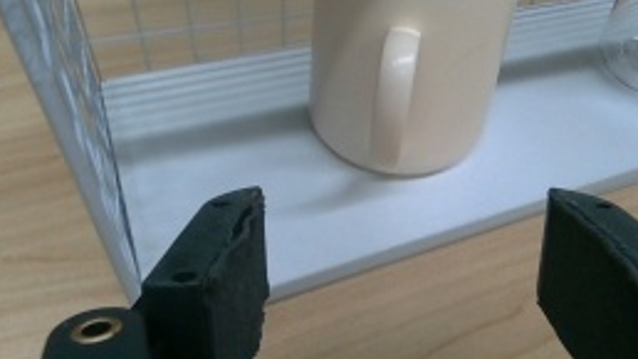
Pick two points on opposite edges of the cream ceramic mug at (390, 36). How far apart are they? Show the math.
True size ~ 7.5 cm
Edge pixels: (315, 33), (505, 42)
Size in pixels = sqrt((505 - 315)**2 + (42 - 33)**2) = 190 px
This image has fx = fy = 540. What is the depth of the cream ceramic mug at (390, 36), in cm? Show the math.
Depth = focal length * true size / size in pixels = 540 * 7.5 / 190 = 21.3 cm
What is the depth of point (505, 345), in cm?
20.9
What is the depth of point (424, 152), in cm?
23.0
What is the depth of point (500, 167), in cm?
25.2
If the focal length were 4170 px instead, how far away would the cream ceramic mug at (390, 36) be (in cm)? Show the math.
Depth = focal length * true size / size in pixels = 4170 * 7.5 / 190 = 164.6 cm
